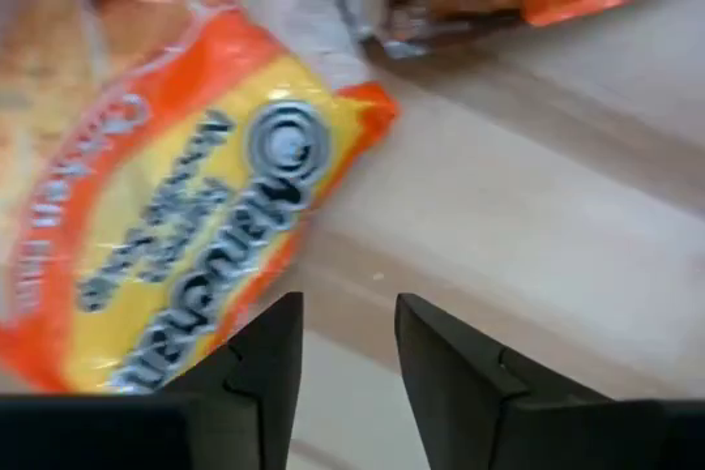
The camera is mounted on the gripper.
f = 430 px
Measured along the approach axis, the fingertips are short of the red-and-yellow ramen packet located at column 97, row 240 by 2.8 cm.
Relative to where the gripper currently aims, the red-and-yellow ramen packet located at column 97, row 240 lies 7.8 cm left and 0.8 cm up.
